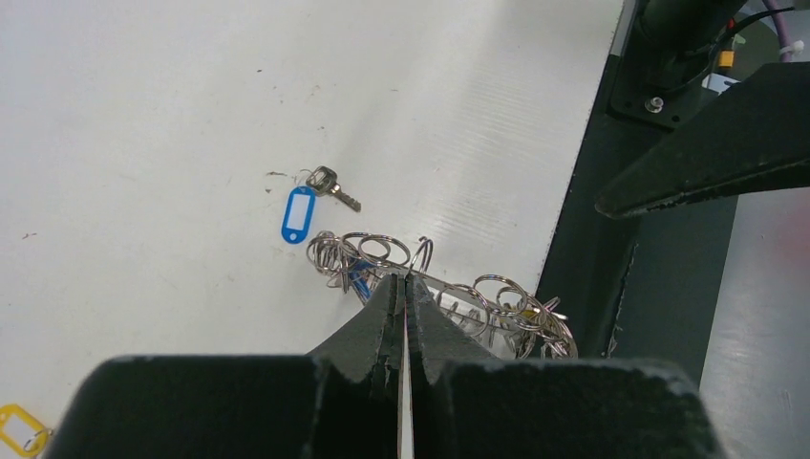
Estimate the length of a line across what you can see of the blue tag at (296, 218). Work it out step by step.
Actual size ≈ 4.9 cm
Endpoints: (291, 243), (305, 186)
Apparent size = √((305 - 291)² + (243 - 186)²) = 59 px
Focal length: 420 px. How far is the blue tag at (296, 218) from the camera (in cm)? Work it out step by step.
Distance from the camera = focal length · actual size / apparent size = 420 · 4.9 / 59 = 34.9 cm
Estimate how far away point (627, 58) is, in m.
0.360
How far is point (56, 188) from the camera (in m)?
0.362
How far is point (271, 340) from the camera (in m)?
0.317
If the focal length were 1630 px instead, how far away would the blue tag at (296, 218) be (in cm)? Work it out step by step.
Distance from the camera = focal length · actual size / apparent size = 1630 · 4.9 / 59 = 135.4 cm
